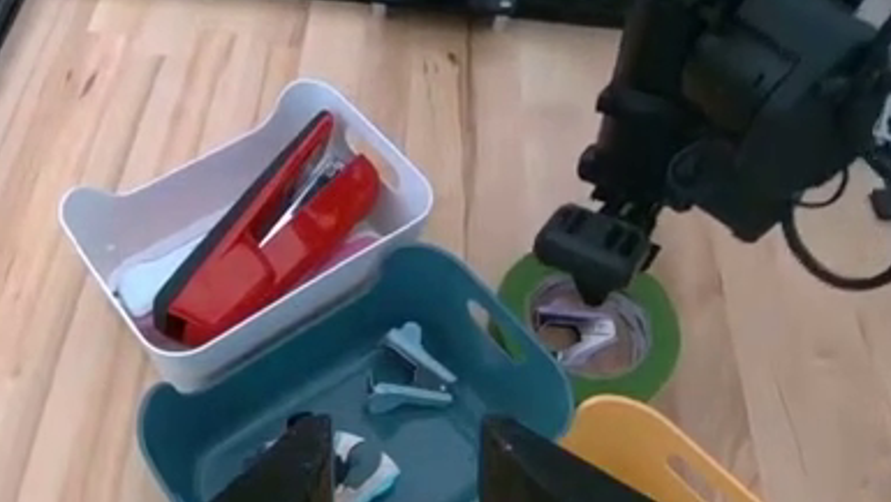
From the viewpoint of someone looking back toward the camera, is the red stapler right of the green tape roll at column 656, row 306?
yes
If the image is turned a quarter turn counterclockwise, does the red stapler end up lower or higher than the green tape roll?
lower
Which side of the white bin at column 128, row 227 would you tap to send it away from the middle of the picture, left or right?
right
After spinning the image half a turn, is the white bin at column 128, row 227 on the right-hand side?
yes
